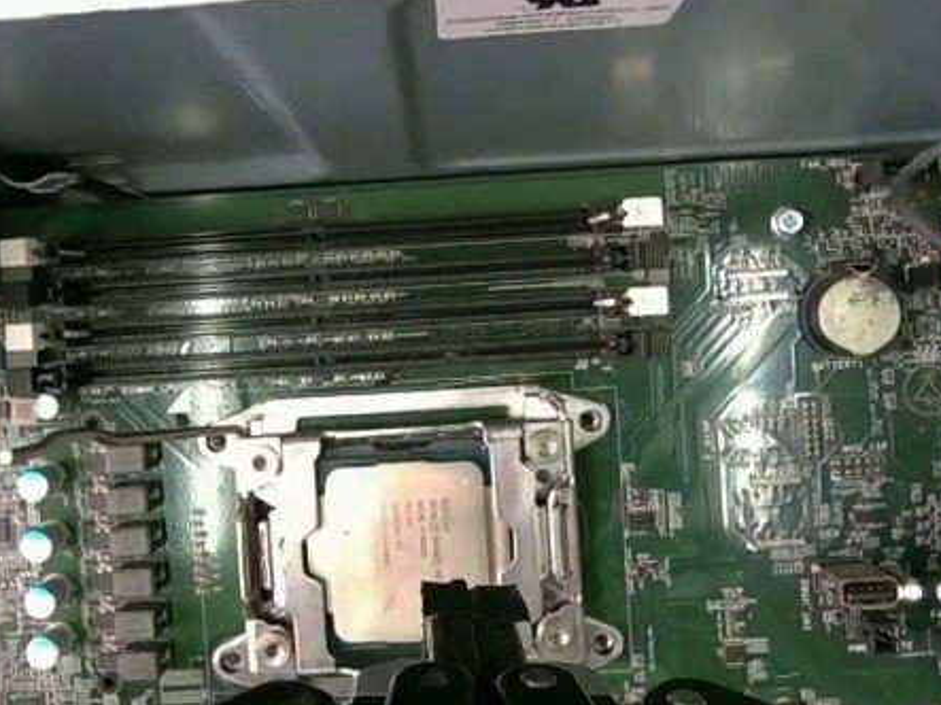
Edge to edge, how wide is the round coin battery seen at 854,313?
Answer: Somewhere near 0.9 in.
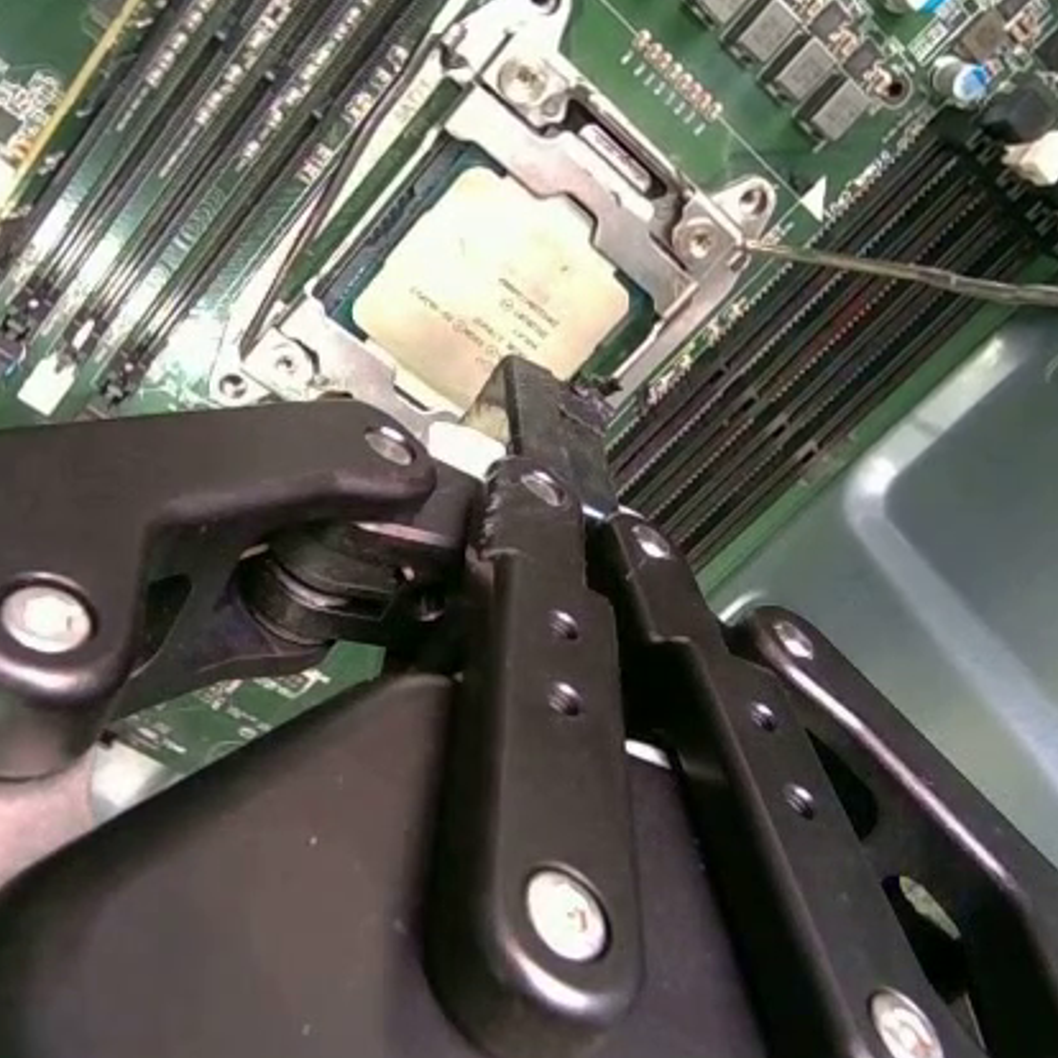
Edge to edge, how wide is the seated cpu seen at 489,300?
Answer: Somewhere near 2.0 in.
